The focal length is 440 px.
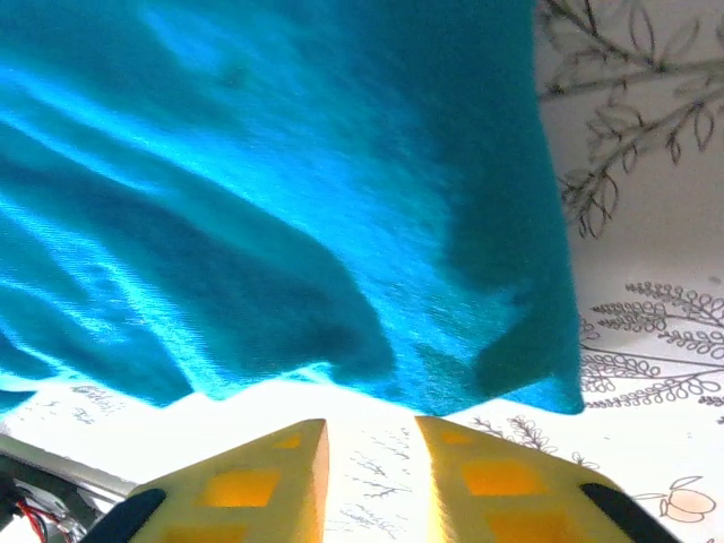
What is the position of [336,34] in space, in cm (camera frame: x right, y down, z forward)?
(-0.4, -3.5, 6.5)

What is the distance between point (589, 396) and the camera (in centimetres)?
10.1

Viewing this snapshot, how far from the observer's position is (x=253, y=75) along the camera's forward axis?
0.071m

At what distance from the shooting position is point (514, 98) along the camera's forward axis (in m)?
0.067

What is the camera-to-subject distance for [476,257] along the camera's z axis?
0.258 ft

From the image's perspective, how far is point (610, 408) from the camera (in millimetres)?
101

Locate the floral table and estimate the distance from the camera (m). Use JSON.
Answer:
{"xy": [634, 339], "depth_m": 0.089}

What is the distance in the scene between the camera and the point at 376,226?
3.14 inches

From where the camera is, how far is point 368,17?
6.3 centimetres

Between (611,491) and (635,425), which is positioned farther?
(635,425)

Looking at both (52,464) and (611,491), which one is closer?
(611,491)

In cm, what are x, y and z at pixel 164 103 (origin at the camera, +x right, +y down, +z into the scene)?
(-3.6, -3.0, 7.8)

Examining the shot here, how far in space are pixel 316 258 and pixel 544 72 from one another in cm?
5.2

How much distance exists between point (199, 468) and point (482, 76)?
7.4cm

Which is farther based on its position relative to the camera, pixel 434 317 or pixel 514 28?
pixel 434 317

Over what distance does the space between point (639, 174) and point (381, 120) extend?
0.144 ft

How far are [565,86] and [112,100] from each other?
7.9cm

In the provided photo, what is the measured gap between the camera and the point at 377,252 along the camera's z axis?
83 millimetres
